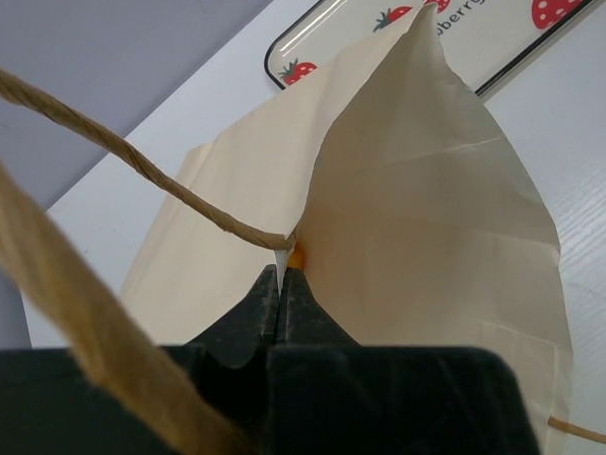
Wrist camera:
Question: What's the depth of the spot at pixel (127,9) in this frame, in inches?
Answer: around 19.6 inches

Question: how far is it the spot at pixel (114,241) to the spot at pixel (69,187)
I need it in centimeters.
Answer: around 17.0 centimeters

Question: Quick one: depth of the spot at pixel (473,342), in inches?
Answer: around 8.2 inches

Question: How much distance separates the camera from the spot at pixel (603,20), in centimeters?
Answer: around 37.7 centimeters

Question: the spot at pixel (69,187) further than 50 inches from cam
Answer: no

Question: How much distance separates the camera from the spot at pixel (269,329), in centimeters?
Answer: around 8.9 centimeters

